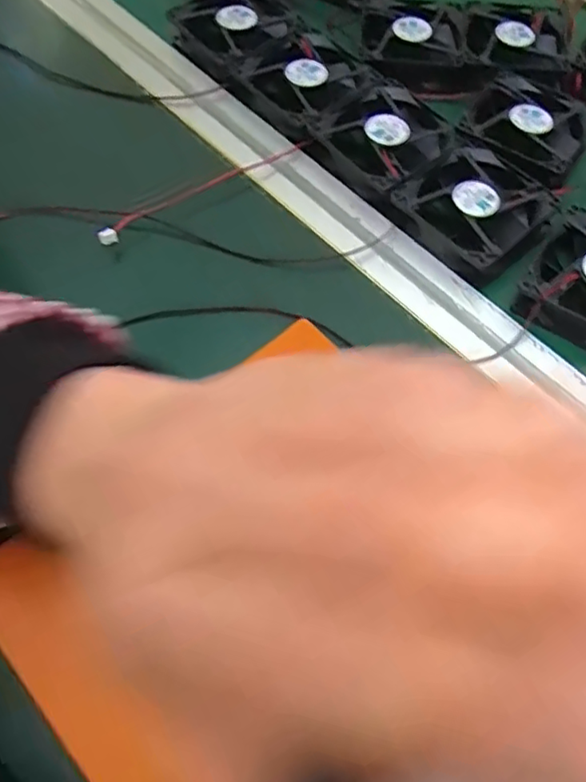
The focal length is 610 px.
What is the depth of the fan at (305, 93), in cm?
44.8
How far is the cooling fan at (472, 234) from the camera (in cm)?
39.6
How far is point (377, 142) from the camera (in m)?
0.41
